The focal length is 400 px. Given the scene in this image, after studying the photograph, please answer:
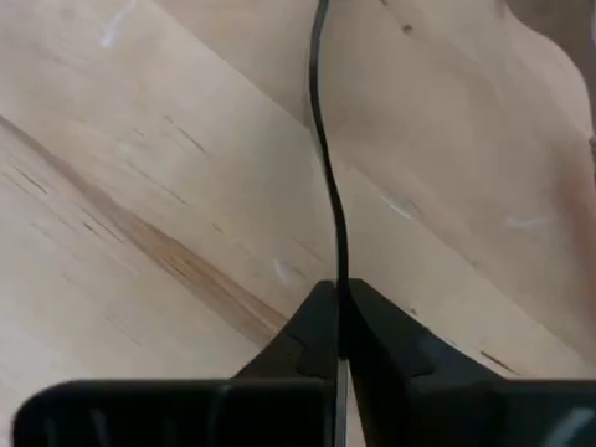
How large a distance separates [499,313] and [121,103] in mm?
110

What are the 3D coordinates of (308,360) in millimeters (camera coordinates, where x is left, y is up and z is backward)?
(-2, -22, -63)

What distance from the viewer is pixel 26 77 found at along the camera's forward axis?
0.098m

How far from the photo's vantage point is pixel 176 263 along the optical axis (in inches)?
4.13

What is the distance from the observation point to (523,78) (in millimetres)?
96

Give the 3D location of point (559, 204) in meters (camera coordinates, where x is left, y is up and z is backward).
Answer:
(-0.067, 0.005, -0.100)

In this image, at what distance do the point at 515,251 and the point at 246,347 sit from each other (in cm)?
7.5

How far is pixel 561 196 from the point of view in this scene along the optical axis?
0.100 m

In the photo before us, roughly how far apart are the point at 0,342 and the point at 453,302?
122 millimetres

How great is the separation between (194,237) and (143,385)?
70 mm

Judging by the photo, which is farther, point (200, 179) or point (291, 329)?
point (200, 179)

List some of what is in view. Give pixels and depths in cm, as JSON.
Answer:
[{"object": "thin dark utensil", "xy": [329, 186], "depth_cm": 10.0}]

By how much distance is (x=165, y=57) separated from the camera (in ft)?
0.318

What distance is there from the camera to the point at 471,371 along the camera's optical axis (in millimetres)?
60

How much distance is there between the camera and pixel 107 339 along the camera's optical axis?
108 millimetres

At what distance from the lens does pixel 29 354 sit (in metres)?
0.110

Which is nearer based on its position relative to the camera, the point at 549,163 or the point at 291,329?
the point at 291,329
